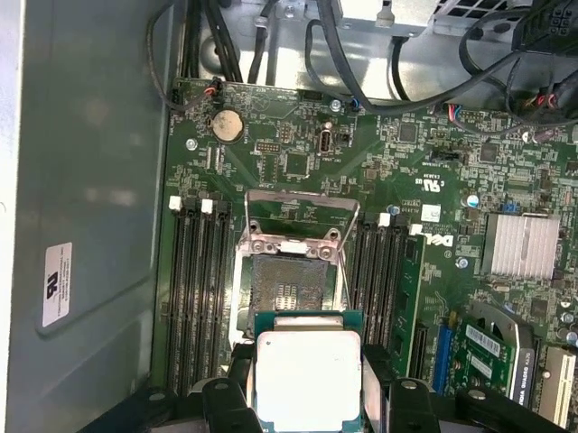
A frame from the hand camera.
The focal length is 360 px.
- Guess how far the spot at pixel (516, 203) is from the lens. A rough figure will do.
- 0.25m.
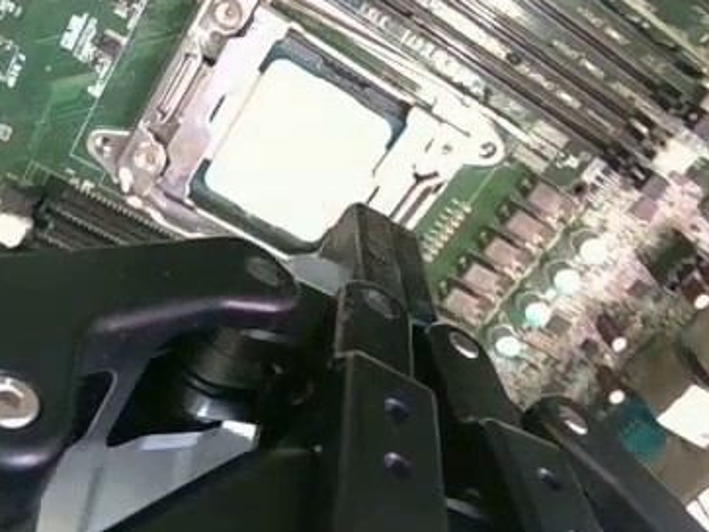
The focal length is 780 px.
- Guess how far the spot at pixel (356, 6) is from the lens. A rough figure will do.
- 0.21m.
